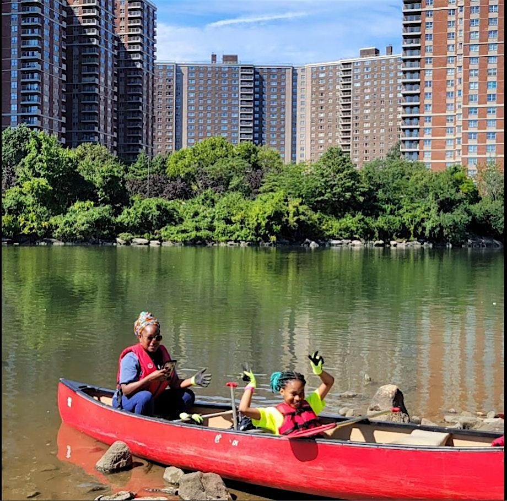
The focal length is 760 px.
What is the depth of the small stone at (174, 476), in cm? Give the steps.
Edges: (164, 471), (181, 478)
Real span ≈ 16.8 cm
Span in the image = √((181 − 164)² + (478 − 471)²) = 18 px
Distance = focal length × real span / span in the image = 760 × 16.8 / 18 = 709.3 cm
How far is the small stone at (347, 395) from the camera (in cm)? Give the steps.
Edges: (339, 394), (357, 394)
Real span ≈ 24.4 cm
Span in the image = 357 − 339 = 18 px
Distance = focal length × real span / span in the image = 760 × 24.4 / 18 = 1030.2 cm
